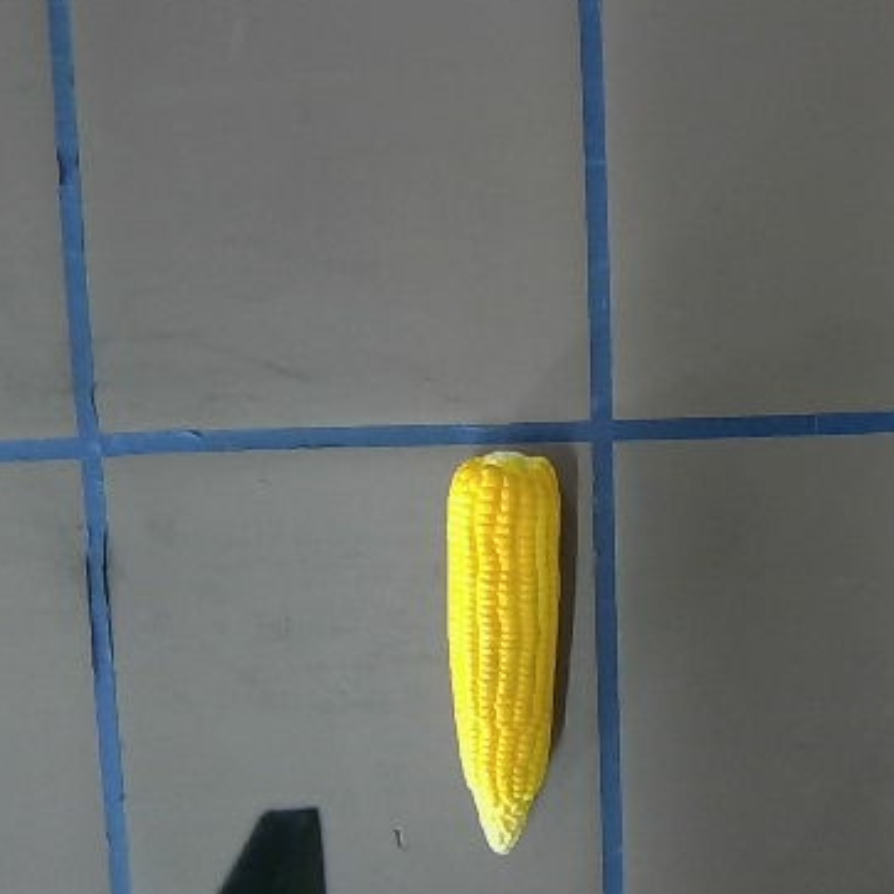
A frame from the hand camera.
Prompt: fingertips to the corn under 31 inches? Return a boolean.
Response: true

